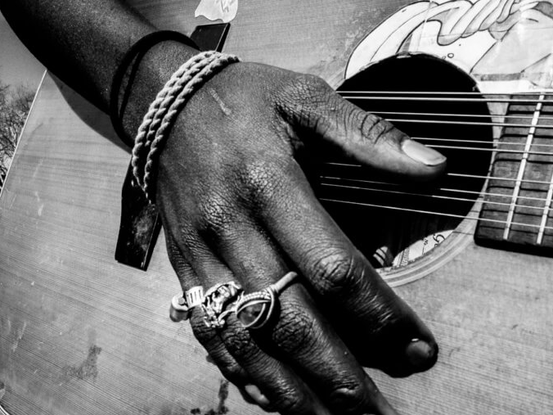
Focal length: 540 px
The silver ring at pixel <262, 304> or the braided rope bracelet at pixel <169, 113>: which one is nearer the camera?
Answer:
The silver ring
How far apart, point to point, are the braided rope bracelet at pixel <169, 113> and the silver ring at pixel <262, 304> in millimetres?
Answer:
92 mm
What's the distance to the point at <289, 393> from the camera position in millimetres?
Answer:
192 mm
Based on this photo, what's the distance between the point at <289, 393> and the point at <388, 330> in millimetres?
Answer:
42 mm
For the point at <166, 374> and the point at <388, 330>, which is farther from the camera?
Answer:
The point at <166, 374>
What's the camera's distance to the point at <510, 110> in millimetres?
Answer:
213 mm
Estimate the real-world distance between the point at <510, 110> and the point at <166, 374>. (in millimetres)
Answer:
195 mm
